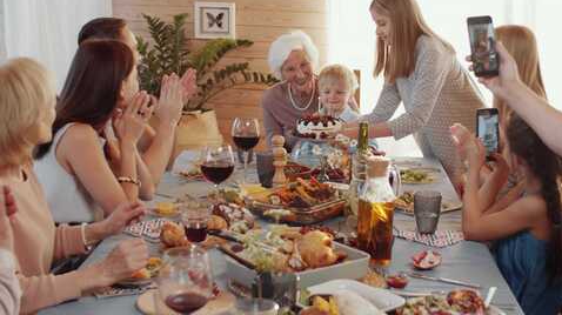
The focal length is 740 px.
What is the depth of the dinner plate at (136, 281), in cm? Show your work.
Edges: (116, 283), (151, 283)
Real span ≈ 7.2 cm
Span in the image = 151 − 116 = 35 px
Distance from the camera = focal length × real span / span in the image = 740 × 7.2 / 35 = 152.2 cm
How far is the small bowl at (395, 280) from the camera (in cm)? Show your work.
Edges: (385, 281), (408, 281)
Real span ≈ 4.7 cm
Span in the image = 408 − 385 = 23 px
Distance from the camera = focal length × real span / span in the image = 740 × 4.7 / 23 = 151.2 cm
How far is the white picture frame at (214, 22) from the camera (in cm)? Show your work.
Edges: (194, 20), (235, 20)
Real span ≈ 27.7 cm
Span in the image = 235 − 194 = 41 px
Distance from the camera = focal length × real span / span in the image = 740 × 27.7 / 41 = 500.0 cm
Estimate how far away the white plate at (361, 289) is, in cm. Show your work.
Edges: (317, 284), (404, 304)
Real span ≈ 16.8 cm
Span in the image = √((404 − 317)² + (304 − 284)²) = 89 px
Distance from the camera = focal length × real span / span in the image = 740 × 16.8 / 89 = 139.7 cm
